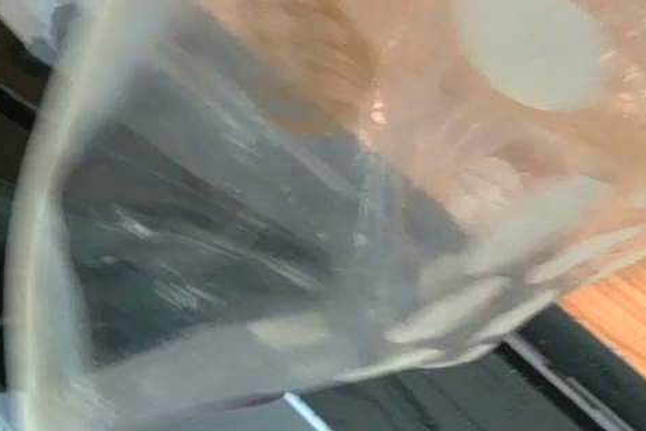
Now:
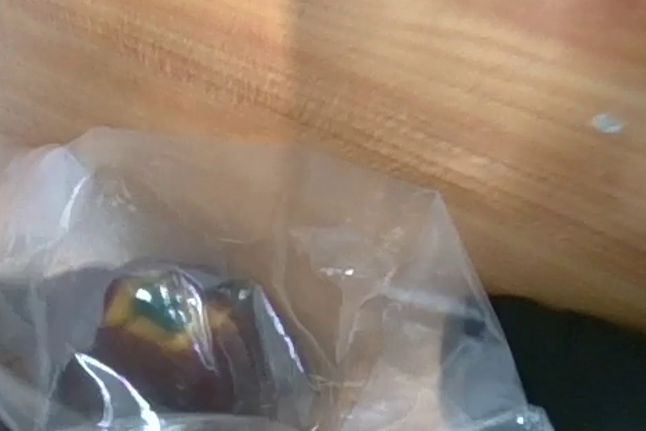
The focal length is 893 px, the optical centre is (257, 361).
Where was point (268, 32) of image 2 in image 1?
out of view
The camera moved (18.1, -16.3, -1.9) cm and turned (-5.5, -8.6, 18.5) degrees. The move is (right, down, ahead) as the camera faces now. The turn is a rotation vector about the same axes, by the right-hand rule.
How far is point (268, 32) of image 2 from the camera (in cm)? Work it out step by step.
Match in image 1: out of view, so can't triangulate
Estimated depth ≈ 12.5 cm
